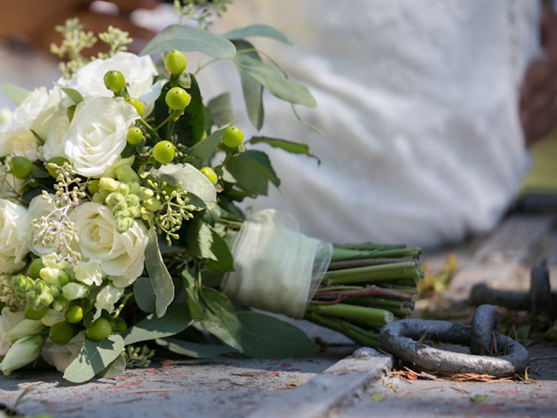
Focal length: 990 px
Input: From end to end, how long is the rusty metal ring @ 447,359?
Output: About 9.9cm
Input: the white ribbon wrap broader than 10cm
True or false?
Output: False
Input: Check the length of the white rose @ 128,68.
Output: About 7.2cm
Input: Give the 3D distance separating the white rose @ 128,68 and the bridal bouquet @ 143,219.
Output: About 10.6cm
